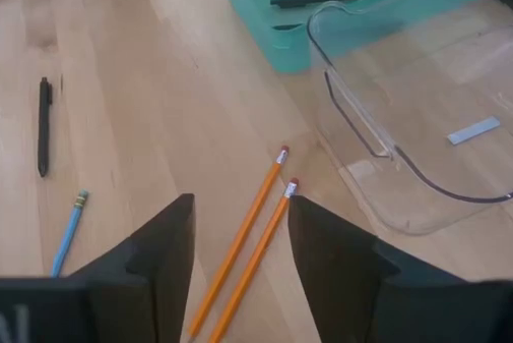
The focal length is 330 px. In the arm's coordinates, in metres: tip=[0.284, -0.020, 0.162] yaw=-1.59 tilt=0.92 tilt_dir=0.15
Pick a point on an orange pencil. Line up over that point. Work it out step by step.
Orange pencil: pixel (252, 214)
Going straight down, the gripper lands at: (276, 296)
Gap right in the picture ≈ -0.013 m
Gap up in the picture ≈ 0.066 m
Picture right, in the arm's axes = (cos(yaw), sin(yaw)) = (cos(-1.59), sin(-1.59)) = (-0.019, -1.000)
Picture up, in the arm's axes = (-sin(yaw), cos(yaw)) = (1.000, -0.019)
Move = gap right * picture right + gap up * picture up = -0.013 * (-0.019, -1.000) + 0.066 * (1.000, -0.019) = (0.066, 0.012) m
Target = tip + move = (0.284, -0.020) + (0.066, 0.012) = (0.350, -0.008) m
Distance to move = sqrt(0.066^2 + 0.012^2) = 0.067 m
Already lined up (within 0.02 m)? 0.067 >= 0.02, so no
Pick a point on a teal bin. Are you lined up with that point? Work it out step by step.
Teal bin: pixel (279, 48)
Going straight down, the gripper lands at: (276, 296)
Gap right in the picture ≈ 0.027 m
Gap up in the picture ≈ 0.212 m
Picture right, in the arm's axes = (cos(yaw), sin(yaw)) = (cos(-1.59), sin(-1.59)) = (-0.019, -1.000)
Picture up, in the arm's axes = (-sin(yaw), cos(yaw)) = (1.000, -0.019)
Move = gap right * picture right + gap up * picture up = 0.027 * (-0.019, -1.000) + 0.212 * (1.000, -0.019) = (0.211, -0.031) m
Target = tip + move = (0.284, -0.020) + (0.211, -0.031) = (0.495, -0.051) m
Distance to move = sqrt(0.211^2 + (-0.031)^2) = 0.213 m
Lined up (within 0.02 m)? 0.213 >= 0.02, so no
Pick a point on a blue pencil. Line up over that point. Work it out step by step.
Blue pencil: pixel (80, 199)
Going straight down, the gripper lands at: (276, 296)
Gap right in the picture ≈ -0.180 m
Gap up in the picture ≈ 0.093 m
Picture right, in the arm's axes = (cos(yaw), sin(yaw)) = (cos(-1.59), sin(-1.59)) = (-0.019, -1.000)
Picture up, in the arm's axes = (-sin(yaw), cos(yaw)) = (1.000, -0.019)
Move = gap right * picture right + gap up * picture up = -0.180 * (-0.019, -1.000) + 0.093 * (1.000, -0.019) = (0.096, 0.178) m
Target = tip + move = (0.284, -0.020) + (0.096, 0.178) = (0.380, 0.158) m
Distance to move = sqrt(0.096^2 + 0.178^2) = 0.202 m
Already lined up (within 0.02 m)? 0.202 >= 0.02, so no
